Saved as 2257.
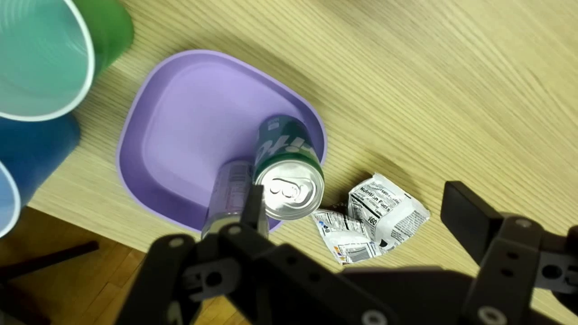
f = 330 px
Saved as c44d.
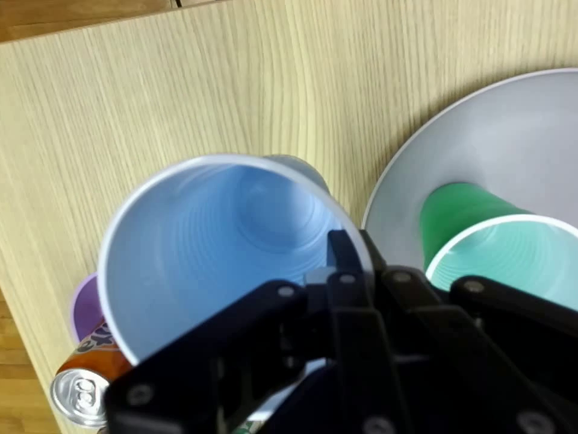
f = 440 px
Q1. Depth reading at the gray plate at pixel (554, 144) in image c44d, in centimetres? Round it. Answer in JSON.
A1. {"estimate_cm": 33}

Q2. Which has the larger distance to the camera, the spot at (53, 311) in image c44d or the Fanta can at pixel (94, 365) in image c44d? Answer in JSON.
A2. {"estimate": "spot at (53, 311) in image c44d"}

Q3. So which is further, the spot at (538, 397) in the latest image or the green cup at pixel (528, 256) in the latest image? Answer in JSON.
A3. {"estimate": "green cup at pixel (528, 256) in the latest image"}

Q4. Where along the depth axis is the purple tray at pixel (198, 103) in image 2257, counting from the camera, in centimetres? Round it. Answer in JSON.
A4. {"estimate_cm": 32}

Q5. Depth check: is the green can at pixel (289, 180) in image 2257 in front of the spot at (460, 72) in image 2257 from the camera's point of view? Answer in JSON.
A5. {"estimate": true}

